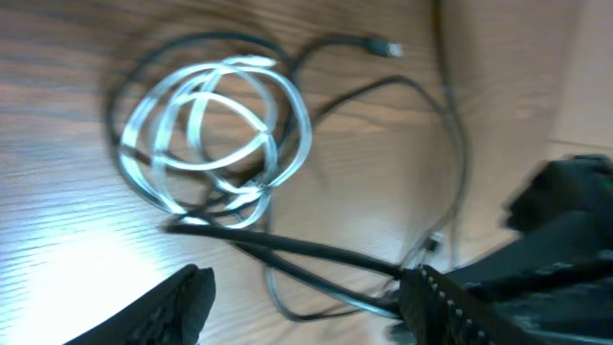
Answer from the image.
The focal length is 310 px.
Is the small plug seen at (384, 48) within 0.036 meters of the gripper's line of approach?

No.

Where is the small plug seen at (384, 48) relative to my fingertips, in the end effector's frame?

Right by 0.071 meters; up by 0.049 meters; forward by 0.242 meters.

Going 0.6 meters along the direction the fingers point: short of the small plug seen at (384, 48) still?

No.

